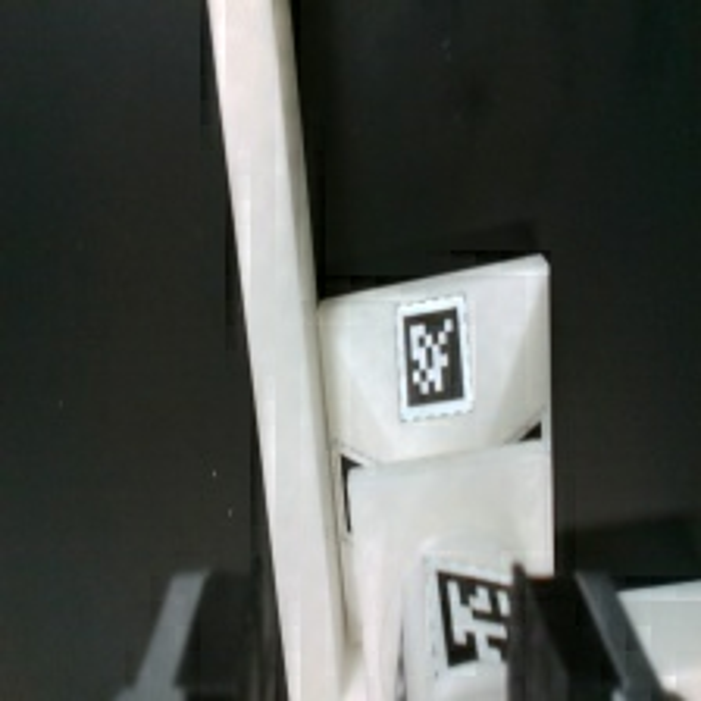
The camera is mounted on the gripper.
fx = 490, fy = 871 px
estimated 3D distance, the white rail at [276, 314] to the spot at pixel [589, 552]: 14.3 cm.
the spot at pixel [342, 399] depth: 18.9 cm.
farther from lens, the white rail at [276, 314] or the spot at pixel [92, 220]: The spot at pixel [92, 220].
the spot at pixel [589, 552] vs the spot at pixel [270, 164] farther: The spot at pixel [589, 552].
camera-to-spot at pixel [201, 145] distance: 19.8 cm.
